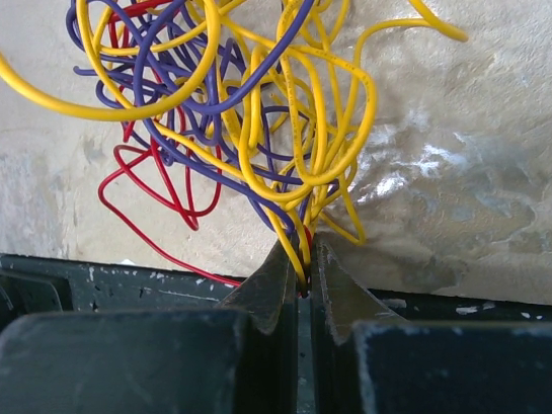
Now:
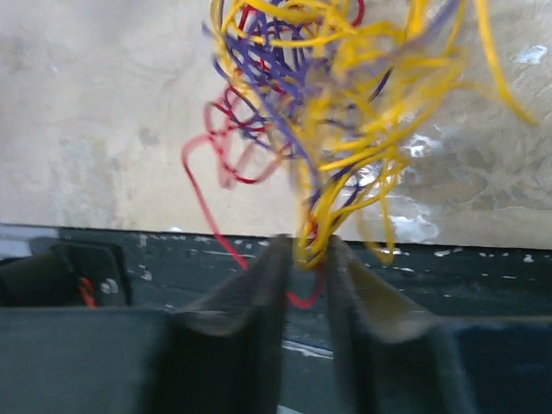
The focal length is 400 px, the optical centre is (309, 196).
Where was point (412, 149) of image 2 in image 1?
[423, 166]
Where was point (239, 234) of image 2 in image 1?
[201, 271]
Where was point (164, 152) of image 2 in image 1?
[111, 169]
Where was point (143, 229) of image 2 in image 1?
[91, 260]
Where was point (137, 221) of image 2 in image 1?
[84, 250]
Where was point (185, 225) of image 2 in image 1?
[138, 257]
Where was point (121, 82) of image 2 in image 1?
[60, 84]
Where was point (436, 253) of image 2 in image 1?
[457, 310]
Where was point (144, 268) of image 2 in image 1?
[93, 307]
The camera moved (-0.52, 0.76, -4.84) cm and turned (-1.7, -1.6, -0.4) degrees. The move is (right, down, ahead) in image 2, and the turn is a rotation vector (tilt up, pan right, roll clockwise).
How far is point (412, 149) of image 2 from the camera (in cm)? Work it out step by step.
Same point in image 1: (423, 166)
Lens distortion: small
Corrected for the turn = (423, 166) rotated by (1.7, 1.6, 0.4) degrees = (436, 155)
Shift in x = 436 - 412 = 24 px
Pixels from centre = 436 - 309 = 127 px
Depth = (focal length × move right - pixels from centre × move ahead) / shift = (400 × (-0.52) - 127 × (-4.84)) / 24 = (-208 - (-614.68)) / 24 = 406.68 / 24 = 16.9 cm
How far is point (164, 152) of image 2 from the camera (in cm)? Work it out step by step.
Same point in image 1: (111, 169)
Lens distortion: small
Corrected for the turn = (111, 169) rotated by (1.7, 1.6, 0.4) degrees = (124, 156)
Shift in x = 124 - 164 = -40 px
Pixels from centre = 124 - 309 = -185 px
Depth = (focal length × move right - pixels from centre × move ahead) / shift = (400 × (-0.52) - (-185) × (-4.84)) / (-40) = (-208 - 895.4) / (-40) = -1103.4 / (-40) = 27.6 cm
